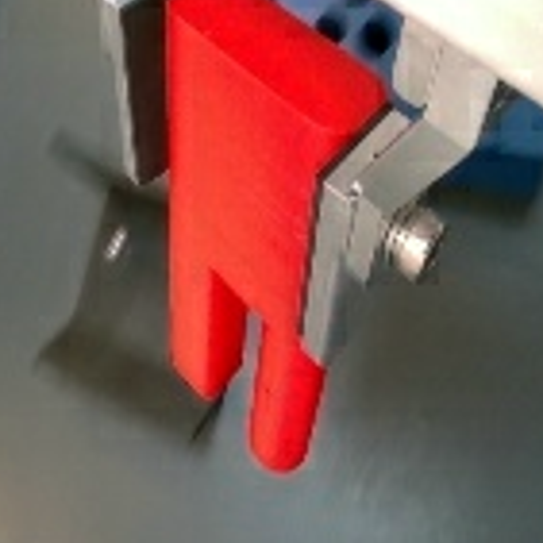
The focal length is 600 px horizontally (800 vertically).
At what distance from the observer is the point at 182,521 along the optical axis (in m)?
0.372

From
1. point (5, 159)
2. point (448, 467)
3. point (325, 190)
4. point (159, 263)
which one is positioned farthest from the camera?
point (5, 159)

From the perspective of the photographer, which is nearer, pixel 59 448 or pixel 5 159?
pixel 59 448

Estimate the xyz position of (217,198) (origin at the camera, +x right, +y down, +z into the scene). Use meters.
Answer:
(-0.013, -0.013, 0.148)

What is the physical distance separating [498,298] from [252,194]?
250mm

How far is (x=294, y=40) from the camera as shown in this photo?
0.430ft

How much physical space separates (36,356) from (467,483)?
27.0 centimetres

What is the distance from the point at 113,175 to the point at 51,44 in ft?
0.492

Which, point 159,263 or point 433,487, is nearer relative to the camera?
point 433,487

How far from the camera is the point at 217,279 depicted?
168mm

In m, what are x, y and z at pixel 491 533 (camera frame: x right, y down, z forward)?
(0.118, 0.107, 0.328)

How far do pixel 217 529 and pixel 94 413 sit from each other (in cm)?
10.7

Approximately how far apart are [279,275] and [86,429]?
0.981 ft

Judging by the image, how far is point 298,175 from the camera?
0.416 feet

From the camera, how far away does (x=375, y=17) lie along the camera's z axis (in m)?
0.346

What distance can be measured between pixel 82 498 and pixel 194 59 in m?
0.320

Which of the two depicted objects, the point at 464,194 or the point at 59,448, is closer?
the point at 464,194

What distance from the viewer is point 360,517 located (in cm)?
34.6

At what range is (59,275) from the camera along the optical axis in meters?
0.428

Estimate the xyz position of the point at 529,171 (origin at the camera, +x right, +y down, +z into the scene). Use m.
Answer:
(0.131, -0.038, 0.326)

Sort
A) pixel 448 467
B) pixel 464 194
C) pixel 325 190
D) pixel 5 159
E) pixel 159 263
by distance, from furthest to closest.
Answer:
pixel 5 159 → pixel 159 263 → pixel 464 194 → pixel 448 467 → pixel 325 190

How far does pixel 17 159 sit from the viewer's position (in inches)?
17.96

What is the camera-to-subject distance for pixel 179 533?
371 millimetres
